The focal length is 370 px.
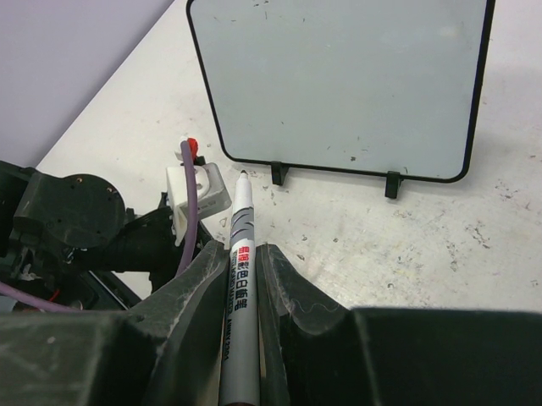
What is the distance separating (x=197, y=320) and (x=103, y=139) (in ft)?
2.282

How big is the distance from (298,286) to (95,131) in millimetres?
720

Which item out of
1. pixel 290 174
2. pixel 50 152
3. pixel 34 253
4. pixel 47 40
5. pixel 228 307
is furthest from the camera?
pixel 50 152

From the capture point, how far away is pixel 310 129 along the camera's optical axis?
0.427m

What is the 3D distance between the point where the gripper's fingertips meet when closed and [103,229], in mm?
155

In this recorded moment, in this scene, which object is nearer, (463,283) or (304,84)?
(463,283)

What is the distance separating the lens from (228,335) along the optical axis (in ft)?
0.330

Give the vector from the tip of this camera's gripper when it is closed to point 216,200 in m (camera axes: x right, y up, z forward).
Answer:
(-0.036, 0.021, 0.168)

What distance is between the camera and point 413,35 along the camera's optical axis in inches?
12.80

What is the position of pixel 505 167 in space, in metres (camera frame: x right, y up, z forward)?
(0.247, 0.037, 0.401)

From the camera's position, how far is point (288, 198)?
18.77 inches

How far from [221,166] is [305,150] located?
0.487ft

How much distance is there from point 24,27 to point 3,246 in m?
0.561

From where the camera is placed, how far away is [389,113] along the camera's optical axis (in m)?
0.376

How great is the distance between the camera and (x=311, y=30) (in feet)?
1.179

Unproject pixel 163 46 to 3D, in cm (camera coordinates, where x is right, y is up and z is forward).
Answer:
(-22.4, 32.7, 74.9)

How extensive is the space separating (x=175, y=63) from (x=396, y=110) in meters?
0.492

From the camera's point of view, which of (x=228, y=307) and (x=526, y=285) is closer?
(x=228, y=307)

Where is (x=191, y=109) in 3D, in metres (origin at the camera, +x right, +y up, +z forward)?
(-0.137, 0.161, 0.625)

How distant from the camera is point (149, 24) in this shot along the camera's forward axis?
2.690 ft

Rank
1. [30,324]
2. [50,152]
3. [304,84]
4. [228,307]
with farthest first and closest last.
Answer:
[50,152] → [304,84] → [228,307] → [30,324]

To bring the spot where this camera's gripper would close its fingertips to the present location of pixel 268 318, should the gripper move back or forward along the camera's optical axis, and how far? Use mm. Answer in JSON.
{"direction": "back", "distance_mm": 74}

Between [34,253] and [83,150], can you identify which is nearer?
[34,253]

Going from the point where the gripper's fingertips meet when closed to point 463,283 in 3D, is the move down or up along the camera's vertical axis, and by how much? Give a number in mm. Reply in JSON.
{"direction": "down", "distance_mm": 60}

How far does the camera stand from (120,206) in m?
0.270

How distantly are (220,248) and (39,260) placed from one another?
0.230m

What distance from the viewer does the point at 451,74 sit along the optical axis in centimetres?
33.1
